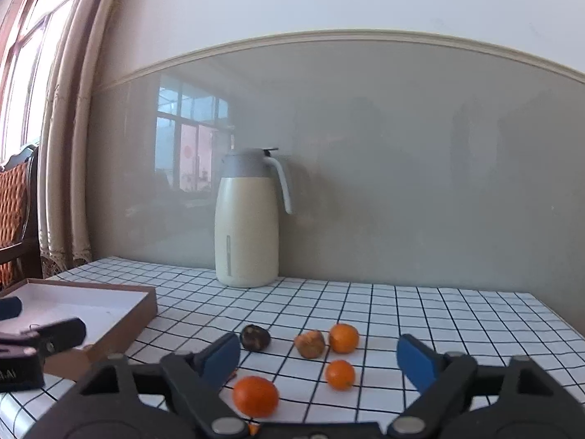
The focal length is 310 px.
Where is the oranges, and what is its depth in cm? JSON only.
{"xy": [343, 338], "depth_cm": 36.8}
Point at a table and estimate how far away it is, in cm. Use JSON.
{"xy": [451, 315], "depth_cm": 49.2}
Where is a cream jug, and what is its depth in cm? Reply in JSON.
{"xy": [247, 220], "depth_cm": 56.3}
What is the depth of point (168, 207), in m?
0.71
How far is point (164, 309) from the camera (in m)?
0.47
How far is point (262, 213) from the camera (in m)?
0.57
